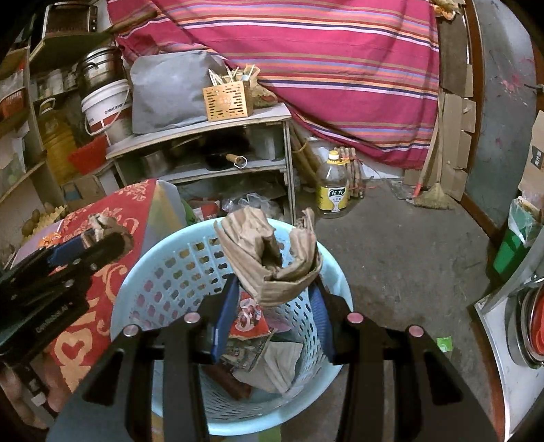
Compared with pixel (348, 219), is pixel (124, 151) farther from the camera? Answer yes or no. No.
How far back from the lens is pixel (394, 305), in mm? Approximately 635 millimetres.
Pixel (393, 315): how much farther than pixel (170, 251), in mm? Approximately 353 millimetres.
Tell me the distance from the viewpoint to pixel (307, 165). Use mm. Approximately 1024 millimetres.
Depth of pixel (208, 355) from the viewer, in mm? Approximately 62 millimetres.
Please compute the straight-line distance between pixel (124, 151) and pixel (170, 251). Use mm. Approximately 697 millimetres.
